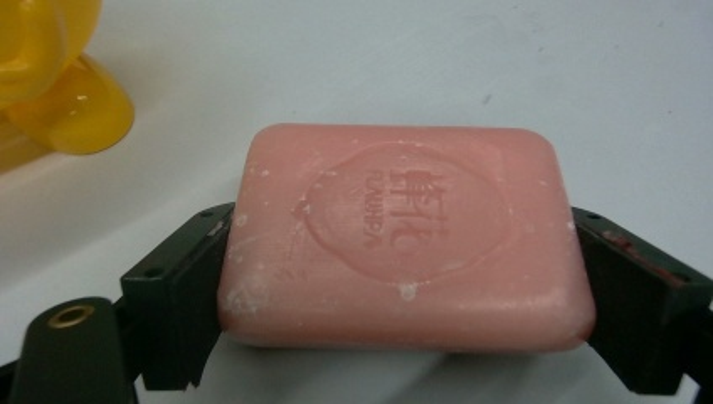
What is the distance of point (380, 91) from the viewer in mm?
132

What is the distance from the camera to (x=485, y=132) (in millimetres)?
85

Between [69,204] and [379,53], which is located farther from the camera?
[379,53]

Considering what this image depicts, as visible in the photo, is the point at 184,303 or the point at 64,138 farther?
the point at 64,138

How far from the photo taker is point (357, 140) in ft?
0.272

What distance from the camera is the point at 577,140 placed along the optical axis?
0.398 feet

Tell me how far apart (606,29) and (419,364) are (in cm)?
15.2

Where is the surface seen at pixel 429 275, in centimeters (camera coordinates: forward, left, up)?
(6.8, -1.4, -1.4)

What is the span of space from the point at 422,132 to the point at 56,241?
109 mm

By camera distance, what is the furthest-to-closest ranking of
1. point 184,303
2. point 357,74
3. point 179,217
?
point 357,74 → point 179,217 → point 184,303

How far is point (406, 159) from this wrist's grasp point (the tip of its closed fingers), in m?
0.037

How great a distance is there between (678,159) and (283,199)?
0.421ft

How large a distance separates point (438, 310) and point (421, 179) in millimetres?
27

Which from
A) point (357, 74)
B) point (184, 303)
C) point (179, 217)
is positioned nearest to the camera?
point (184, 303)

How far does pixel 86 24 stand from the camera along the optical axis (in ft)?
0.317

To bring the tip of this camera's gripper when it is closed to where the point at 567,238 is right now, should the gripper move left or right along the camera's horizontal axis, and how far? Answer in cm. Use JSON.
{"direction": "right", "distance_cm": 3.2}

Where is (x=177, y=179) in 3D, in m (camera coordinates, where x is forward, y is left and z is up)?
(0.115, 0.056, 0.007)

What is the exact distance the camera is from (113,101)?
0.388 feet

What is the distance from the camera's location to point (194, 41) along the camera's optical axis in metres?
0.145

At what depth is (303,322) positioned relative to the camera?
66 mm

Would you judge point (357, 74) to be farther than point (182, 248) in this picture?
Yes

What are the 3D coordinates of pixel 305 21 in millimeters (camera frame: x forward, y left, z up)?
(150, 21, 75)

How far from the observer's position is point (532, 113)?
12.7cm

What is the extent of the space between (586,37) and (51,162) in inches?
7.93

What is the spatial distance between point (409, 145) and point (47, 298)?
0.344 ft

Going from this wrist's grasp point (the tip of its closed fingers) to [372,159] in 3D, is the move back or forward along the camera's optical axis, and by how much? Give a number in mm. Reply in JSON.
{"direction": "back", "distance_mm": 33}

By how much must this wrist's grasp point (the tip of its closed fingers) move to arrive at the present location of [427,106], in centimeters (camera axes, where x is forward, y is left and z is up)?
(1.6, -1.5, 4.0)
